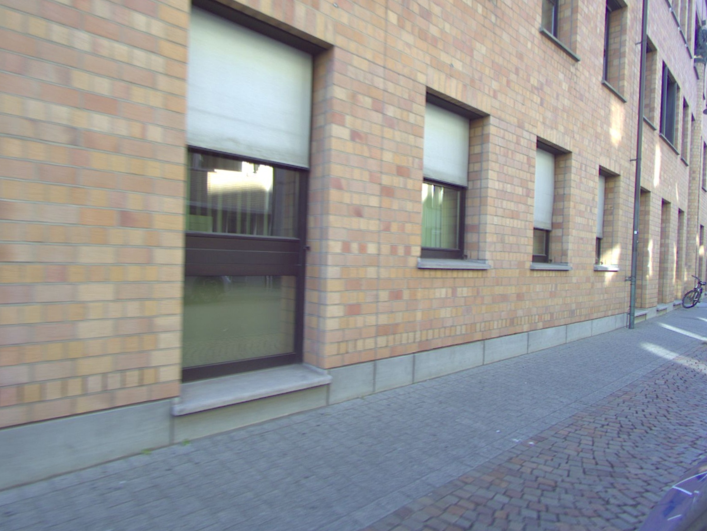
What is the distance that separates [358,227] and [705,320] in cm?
1332

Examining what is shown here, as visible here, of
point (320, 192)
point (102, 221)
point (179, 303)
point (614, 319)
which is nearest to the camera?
point (102, 221)

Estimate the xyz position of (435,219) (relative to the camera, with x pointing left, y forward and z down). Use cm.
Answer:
(-119, 661, -64)

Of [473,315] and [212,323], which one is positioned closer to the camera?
[212,323]

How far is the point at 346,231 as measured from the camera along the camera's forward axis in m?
4.64

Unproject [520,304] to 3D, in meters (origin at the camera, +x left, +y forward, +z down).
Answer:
(-2.64, 7.34, 0.59)

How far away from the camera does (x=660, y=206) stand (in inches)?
533

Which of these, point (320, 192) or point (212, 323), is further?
point (320, 192)

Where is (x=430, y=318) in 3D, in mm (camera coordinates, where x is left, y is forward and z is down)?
(-952, 5722, 633)

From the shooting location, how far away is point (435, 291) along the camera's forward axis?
5.78 meters

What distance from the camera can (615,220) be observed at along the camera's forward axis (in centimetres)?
1090

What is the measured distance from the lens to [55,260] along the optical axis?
112 inches

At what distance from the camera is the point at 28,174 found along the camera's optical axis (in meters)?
2.73

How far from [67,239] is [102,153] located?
0.62 m

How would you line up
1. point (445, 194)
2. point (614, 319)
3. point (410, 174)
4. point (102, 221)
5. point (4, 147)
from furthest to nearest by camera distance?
point (614, 319)
point (445, 194)
point (410, 174)
point (102, 221)
point (4, 147)

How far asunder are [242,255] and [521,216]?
15.9 ft

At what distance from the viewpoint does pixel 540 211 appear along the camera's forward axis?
842 centimetres

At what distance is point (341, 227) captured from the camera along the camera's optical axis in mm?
4630

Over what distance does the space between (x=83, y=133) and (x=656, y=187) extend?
14.6 meters

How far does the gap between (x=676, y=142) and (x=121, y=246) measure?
654 inches

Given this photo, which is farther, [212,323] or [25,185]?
[212,323]

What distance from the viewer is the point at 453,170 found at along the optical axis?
6.45m

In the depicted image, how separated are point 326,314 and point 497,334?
3.36 metres
